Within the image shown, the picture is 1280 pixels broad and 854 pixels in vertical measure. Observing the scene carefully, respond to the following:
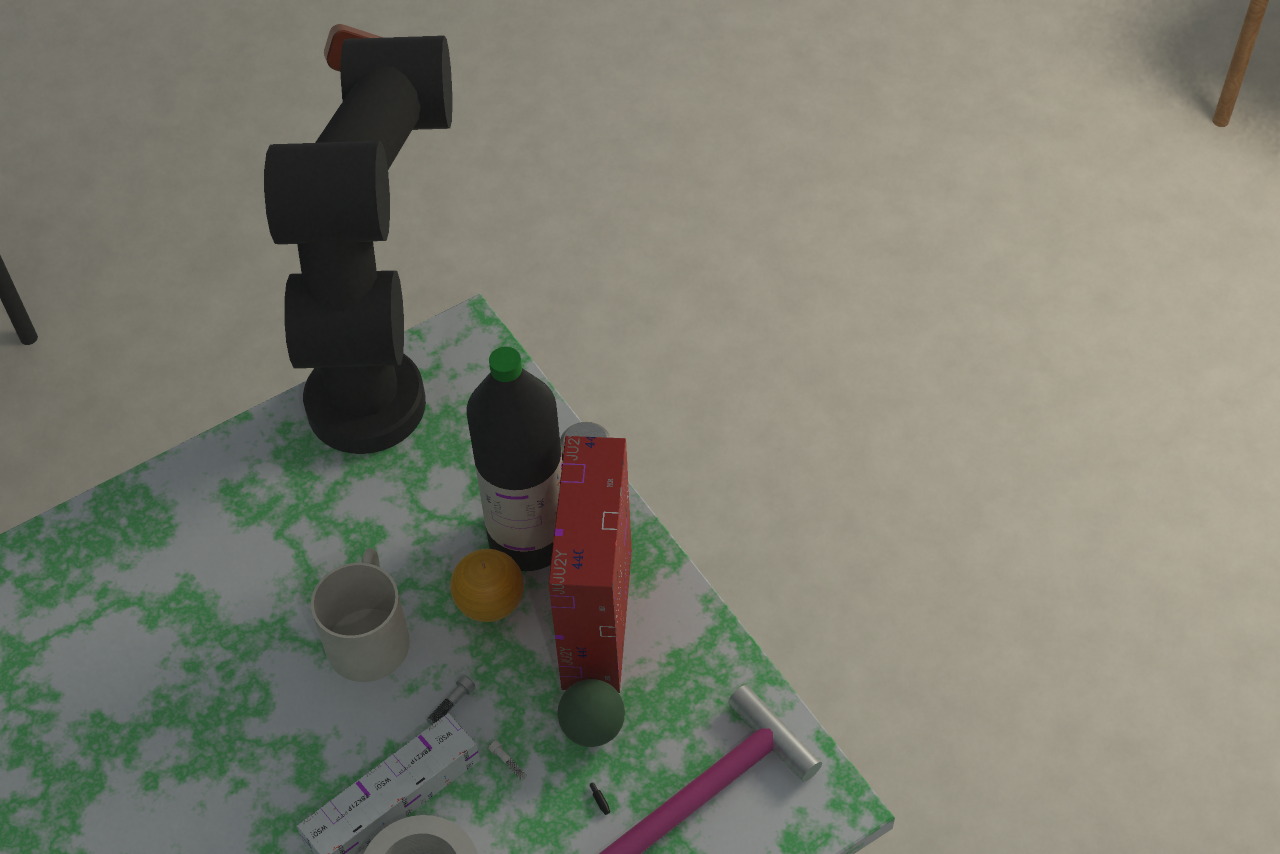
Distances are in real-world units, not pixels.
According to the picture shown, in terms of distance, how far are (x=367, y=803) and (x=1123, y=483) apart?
4.709 feet

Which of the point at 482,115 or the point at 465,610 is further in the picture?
the point at 482,115

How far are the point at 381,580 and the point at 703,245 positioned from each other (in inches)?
52.36

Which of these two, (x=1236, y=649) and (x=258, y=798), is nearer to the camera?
(x=258, y=798)

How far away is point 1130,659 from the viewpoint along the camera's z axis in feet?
8.536

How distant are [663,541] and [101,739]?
611mm

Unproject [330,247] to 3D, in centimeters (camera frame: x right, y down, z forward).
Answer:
(-31.5, -18.2, 187.7)

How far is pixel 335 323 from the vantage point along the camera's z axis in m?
1.917

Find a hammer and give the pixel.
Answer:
(724, 772)

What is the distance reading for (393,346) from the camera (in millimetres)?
1928

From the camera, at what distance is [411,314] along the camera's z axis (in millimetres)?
3000

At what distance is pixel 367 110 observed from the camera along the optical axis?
1.942 meters

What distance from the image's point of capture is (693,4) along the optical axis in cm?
341.6

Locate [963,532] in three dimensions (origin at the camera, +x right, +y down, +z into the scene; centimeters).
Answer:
(47.8, 15.6, 273.1)

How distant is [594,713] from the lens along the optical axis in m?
1.794

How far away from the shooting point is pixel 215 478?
2043mm

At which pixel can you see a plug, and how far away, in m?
(600,799), 1.800 m

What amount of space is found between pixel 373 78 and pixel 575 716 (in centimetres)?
72.3

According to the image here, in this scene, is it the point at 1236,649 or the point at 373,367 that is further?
the point at 1236,649
